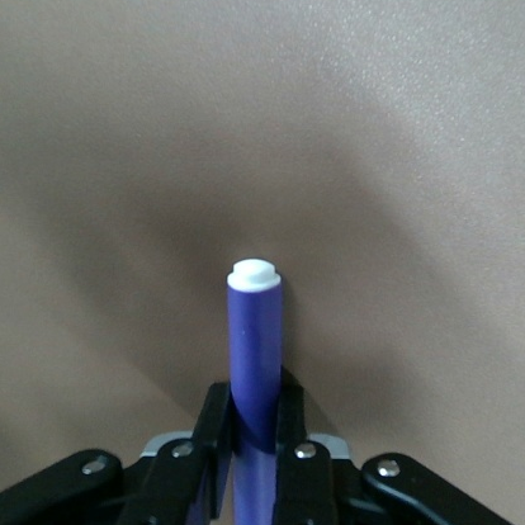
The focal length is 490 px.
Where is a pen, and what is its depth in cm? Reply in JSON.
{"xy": [254, 282], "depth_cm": 13.6}
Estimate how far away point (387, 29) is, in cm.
12.6
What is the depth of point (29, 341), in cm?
15.4
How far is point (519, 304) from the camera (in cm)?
14.1
